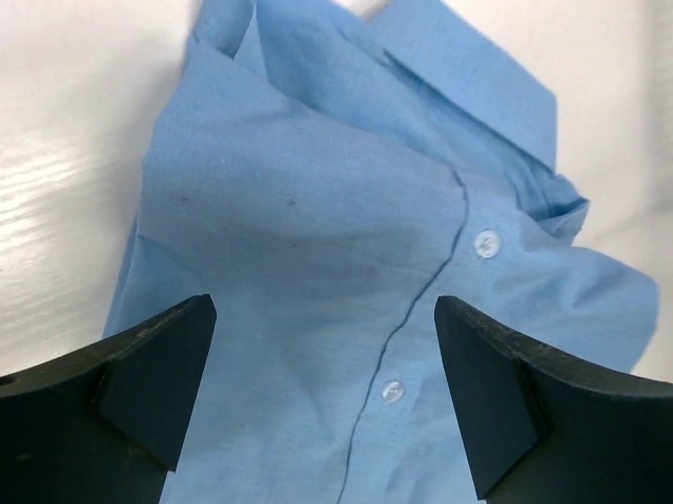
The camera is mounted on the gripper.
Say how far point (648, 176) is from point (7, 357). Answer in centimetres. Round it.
Roughly 44 cm.
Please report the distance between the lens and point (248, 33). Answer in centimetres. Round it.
Roughly 17 cm.
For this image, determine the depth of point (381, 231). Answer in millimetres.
Roughly 164 mm.
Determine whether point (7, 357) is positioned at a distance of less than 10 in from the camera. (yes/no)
Yes.
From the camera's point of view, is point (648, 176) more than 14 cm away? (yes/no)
Yes.
